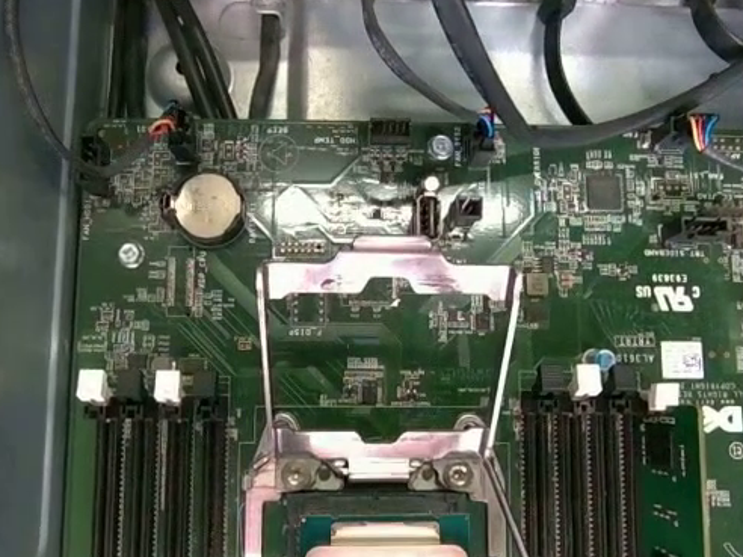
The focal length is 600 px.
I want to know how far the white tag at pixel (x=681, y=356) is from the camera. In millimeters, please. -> The camera sees the white tag at pixel (x=681, y=356) at a depth of 183 millimeters.
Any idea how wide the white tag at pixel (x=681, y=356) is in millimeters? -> Edge to edge, the white tag at pixel (x=681, y=356) spans 13 millimeters.
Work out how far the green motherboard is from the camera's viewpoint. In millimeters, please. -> The z-distance from the camera to the green motherboard is 151 millimeters.
